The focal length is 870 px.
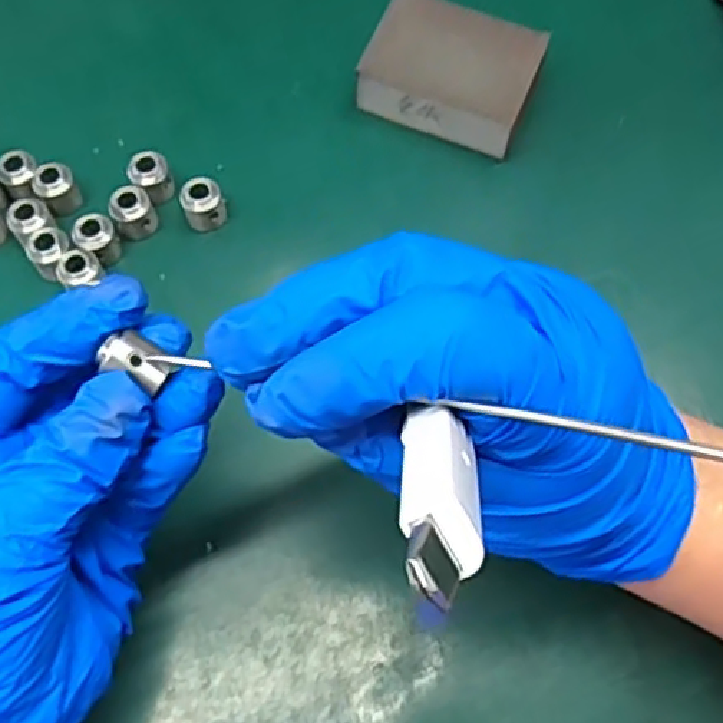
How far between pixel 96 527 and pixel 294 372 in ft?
0.35

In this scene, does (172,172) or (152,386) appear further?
(172,172)

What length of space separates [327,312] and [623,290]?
200 mm

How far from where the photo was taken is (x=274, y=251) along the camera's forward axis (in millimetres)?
358

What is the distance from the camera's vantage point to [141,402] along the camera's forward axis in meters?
0.22

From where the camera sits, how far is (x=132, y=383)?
0.733 feet

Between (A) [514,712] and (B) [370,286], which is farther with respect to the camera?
(A) [514,712]

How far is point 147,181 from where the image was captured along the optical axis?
13.86 inches

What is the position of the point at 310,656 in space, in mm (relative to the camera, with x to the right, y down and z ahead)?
(-17, 100, 296)

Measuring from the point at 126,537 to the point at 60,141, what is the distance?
0.20m

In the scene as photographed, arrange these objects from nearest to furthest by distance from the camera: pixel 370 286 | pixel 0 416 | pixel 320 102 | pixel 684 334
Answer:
pixel 370 286 < pixel 0 416 < pixel 684 334 < pixel 320 102

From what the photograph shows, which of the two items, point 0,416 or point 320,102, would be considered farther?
point 320,102

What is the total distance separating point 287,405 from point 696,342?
217mm

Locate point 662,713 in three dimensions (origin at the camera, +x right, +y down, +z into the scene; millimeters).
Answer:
(100, 117, 288)

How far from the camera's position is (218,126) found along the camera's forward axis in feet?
1.25

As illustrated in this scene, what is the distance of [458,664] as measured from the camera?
291 mm

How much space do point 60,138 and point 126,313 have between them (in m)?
0.18

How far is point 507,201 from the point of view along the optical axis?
14.47 inches

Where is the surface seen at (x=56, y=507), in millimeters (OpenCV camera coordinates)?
(-77, 37, 220)

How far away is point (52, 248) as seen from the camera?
0.34 meters

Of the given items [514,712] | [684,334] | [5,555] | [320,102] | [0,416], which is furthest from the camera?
[320,102]

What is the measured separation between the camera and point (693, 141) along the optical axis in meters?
0.37

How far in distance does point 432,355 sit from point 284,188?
0.712 feet
